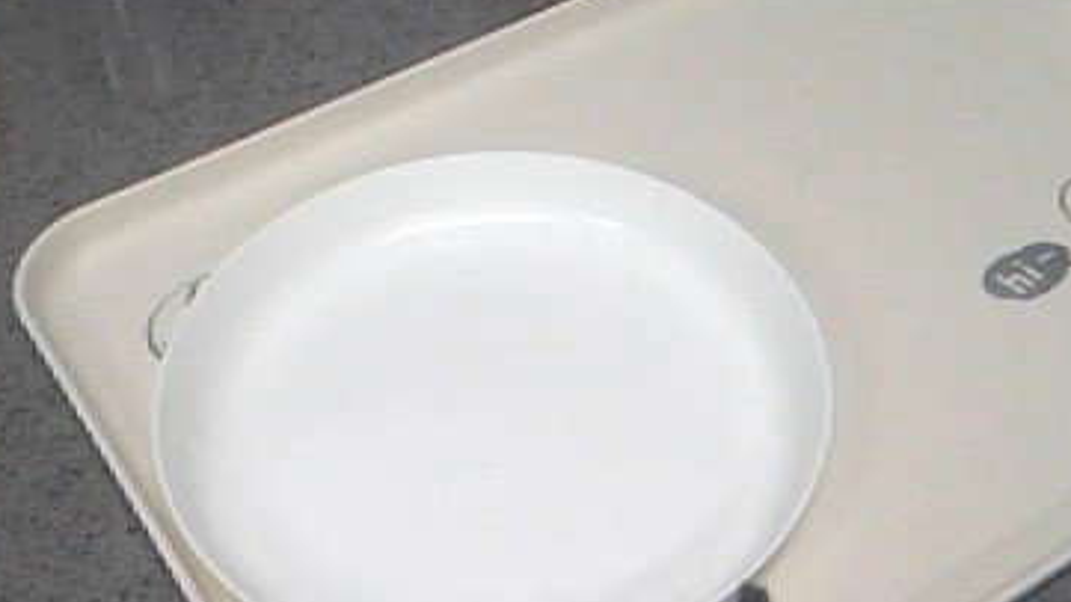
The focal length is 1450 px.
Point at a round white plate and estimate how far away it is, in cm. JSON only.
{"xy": [499, 401], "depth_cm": 41.2}
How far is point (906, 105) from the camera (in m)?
0.491
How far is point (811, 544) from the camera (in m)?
0.380
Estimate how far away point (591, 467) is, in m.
0.395
